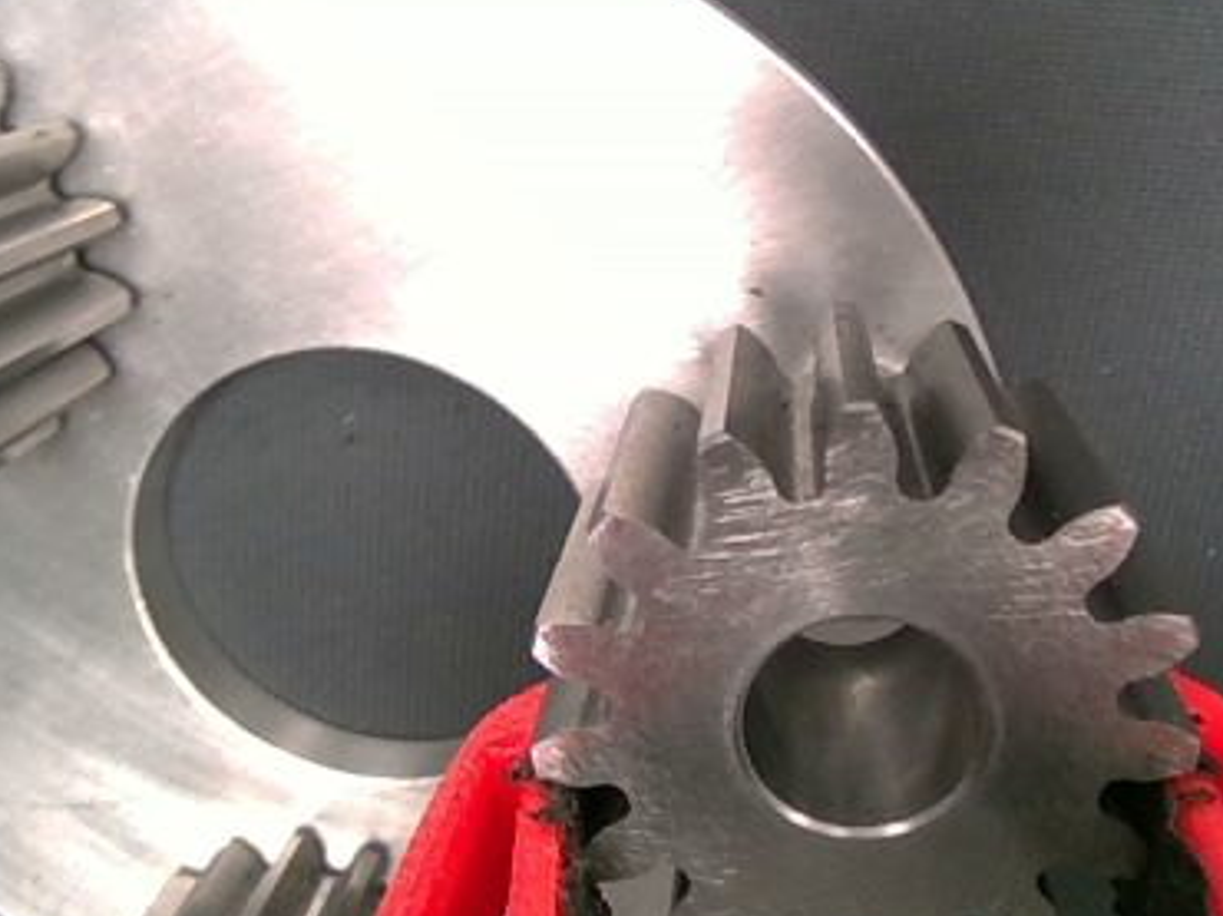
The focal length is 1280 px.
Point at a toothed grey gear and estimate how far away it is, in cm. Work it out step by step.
Pixel: (867, 699)
Edge pixels: (603, 861), (1070, 497)
Size in pixels = sqrt((1070 - 603)^2 + (861 - 497)^2) = 592 px
Physical size: about 3.7 cm
Depth = focal length * physical size / size in pixels = 1280 * 3.7 / 592 = 8.0 cm
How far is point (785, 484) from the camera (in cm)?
7.4
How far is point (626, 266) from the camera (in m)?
0.118
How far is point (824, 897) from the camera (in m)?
0.081
